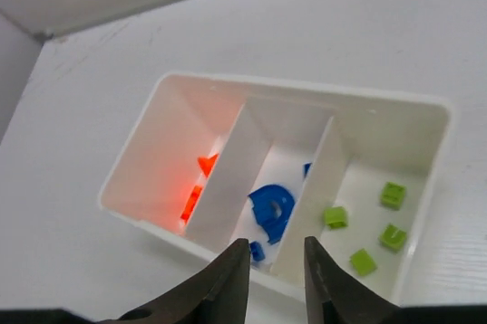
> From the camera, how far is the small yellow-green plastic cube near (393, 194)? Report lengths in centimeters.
29 cm
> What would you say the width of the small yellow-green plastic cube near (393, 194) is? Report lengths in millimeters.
18 mm
